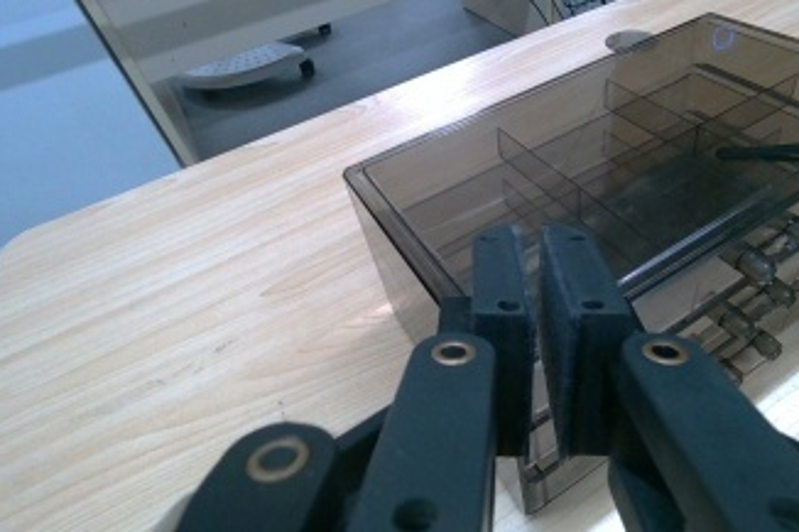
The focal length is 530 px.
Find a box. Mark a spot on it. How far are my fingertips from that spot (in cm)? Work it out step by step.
Where the fingertips would meet: pixel (518, 272), depth ≈ 11.4 cm
Box: pixel (785, 194), depth ≈ 19.1 cm
Forward = object depth - fingertip depth = 19.1 - 11.4 = 7.7 cm
Right of the fingertips ≈ 10.3 cm
Down from the fingertips ≈ -2.3 cm
Total distance = √(forward² + right² + down²) = √(7.7² + 10.3² + (-2.3)²) = 13.1 cm
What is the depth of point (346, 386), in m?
0.273
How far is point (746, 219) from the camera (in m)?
0.184
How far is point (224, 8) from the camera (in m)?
1.220
